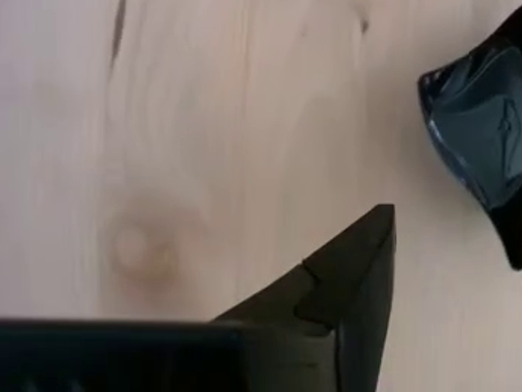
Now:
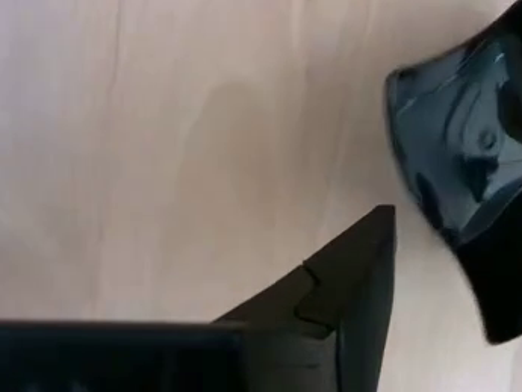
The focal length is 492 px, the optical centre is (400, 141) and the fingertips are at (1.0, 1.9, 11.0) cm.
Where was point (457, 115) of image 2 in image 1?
[476, 108]
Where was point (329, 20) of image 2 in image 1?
[378, 49]
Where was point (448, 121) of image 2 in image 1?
[470, 113]
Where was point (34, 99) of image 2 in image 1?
[198, 118]
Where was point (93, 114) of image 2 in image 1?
[232, 126]
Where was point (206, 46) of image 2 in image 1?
[299, 74]
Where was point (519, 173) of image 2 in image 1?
out of view
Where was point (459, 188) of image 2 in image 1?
[486, 164]
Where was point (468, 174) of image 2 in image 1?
[492, 154]
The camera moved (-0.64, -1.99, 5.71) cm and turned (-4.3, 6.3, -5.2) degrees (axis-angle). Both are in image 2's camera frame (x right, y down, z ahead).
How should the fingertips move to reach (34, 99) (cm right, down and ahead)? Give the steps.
Same point in image 1: (198, 118)
Lens distortion: small
With the camera's turn undone = (198, 118) rotated by (4.3, -6.3, 5.2) degrees = (135, 57)
Shift in x = 135 − 34 = 101 px
Pixels from centre = 135 − 400 = -265 px
Depth = (focal length × move right − pixels from centre × move ahead) / shift = (492 × (-0.64) − (-265) × 5.71) / 101 = (-314.88 − (-1513.15)) / 101 = 1198.27 / 101 = 11.9 cm
Right of the camera = (x − centre x) × depth / focal length = (34 − 400) × 11.9 / 492 = -8.9 cm
Down from the camera = (y − centre y) × depth / focal length = (99 − 141) × 11.9 / 492 = -1.0 cm
From the fingertips = (right, down, depth) − fingertips = (-8.9, -1.0, 11.9) − (1.0, 1.9, 11.0) = (-9.9, -2.9, 0.9) cm
Between the fingers? no
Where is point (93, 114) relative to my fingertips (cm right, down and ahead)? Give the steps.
Same point in image 1: (232, 126)
Lens distortion: small
With the camera's turn undone = (232, 126) rotated by (4.3, -6.3, 5.2) degrees = (172, 69)
Shift in x = 172 − 93 = 79 px
Pixels from centre = 172 − 400 = -228 px
Depth = (focal length × move right − pixels from centre × move ahead) / shift = (492 × (-0.64) − (-228) × 5.71) / 79 = (-314.88 − (-1301.88)) / 79 = 987 / 79 = 12.5 cm
Right of the camera = (x − centre x) × depth / focal length = (93 − 400) × 12.5 / 492 = -7.8 cm
Down from the camera = (y − centre y) × depth / focal length = (114 − 141) × 12.5 / 492 = -0.7 cm
From the fingertips = (right, down, depth) − fingertips = (-7.8, -0.7, 12.5) − (1.0, 1.9, 11.0) = (-8.8, -2.6, 1.5) cm
Between the fingers? no
